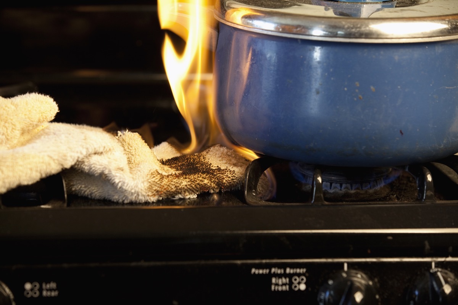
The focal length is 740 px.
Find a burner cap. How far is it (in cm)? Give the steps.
Pixel: (347, 180)
Opposite edges: (292, 174), (395, 178)
Size in pixels = sqrt((395 - 292)^2 + (178 - 174)^2) = 103 px
True size ≈ 8.0 cm
Distance from the camera = focal length * true size / size in pixels = 740 * 8.0 / 103 = 57.5 cm
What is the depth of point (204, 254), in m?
0.50
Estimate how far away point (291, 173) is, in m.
0.61
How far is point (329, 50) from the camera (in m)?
0.51
